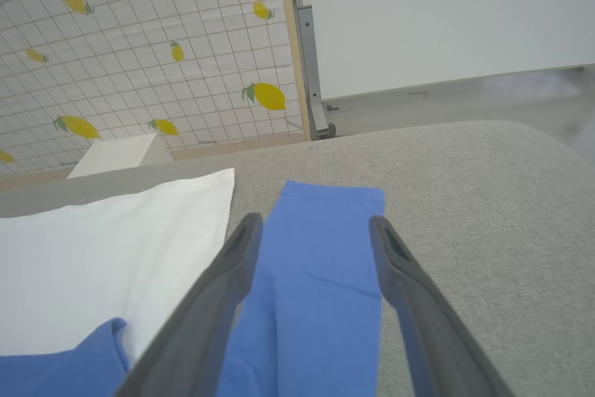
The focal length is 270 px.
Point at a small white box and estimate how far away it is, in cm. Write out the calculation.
Location: (119, 155)
Edge pixels: (80, 160), (164, 146)
Size in the image = sqrt((164 - 80)^2 + (160 - 146)^2) = 85 px
True size: about 24.6 cm
Depth = focal length * true size / size in the image = 270 * 24.6 / 85 = 78.1 cm
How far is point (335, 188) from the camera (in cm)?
27.4
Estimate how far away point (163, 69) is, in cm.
70.6
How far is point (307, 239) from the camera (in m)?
0.234
